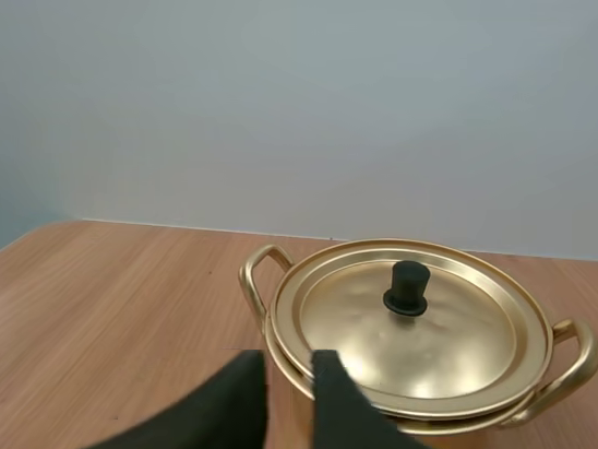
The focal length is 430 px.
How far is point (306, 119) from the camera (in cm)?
43.3
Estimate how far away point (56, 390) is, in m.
0.280
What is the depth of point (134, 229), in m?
0.489
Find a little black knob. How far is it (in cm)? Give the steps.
Location: (407, 287)
Edges: (403, 314), (409, 261)
Span in pixels = sqrt((409 - 403)**2 + (314 - 261)**2) = 53 px
Actual span ~ 3.1 cm
Depth = focal length * actual span / span in pixels = 430 * 3.1 / 53 = 25.2 cm
